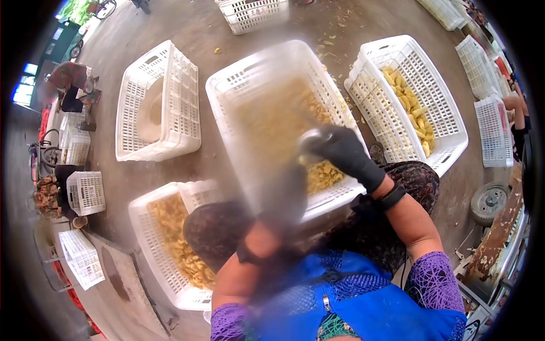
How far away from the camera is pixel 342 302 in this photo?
0.648 ft

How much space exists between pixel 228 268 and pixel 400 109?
62.3 cm

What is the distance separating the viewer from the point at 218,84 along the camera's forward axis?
519 millimetres

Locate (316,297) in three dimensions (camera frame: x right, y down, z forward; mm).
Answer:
(79, 206, 232)

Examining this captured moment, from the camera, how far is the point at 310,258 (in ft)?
1.02

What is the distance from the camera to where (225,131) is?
481mm

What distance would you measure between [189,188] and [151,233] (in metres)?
0.34

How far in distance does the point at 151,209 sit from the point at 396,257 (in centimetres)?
91.3

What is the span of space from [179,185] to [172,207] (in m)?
0.23

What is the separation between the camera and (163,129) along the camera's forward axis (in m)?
0.52

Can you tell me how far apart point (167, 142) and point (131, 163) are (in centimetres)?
63.3

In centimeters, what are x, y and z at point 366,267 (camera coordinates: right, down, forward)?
(20.7, 20.0, 29.1)

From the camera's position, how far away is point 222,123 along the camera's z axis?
485 mm

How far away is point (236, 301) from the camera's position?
26.4cm

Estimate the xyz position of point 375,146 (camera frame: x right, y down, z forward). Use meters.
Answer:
(0.436, -0.113, 0.618)

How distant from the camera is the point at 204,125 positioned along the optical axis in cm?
78.0

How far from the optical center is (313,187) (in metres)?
0.35

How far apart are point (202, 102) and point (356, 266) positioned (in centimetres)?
89.8
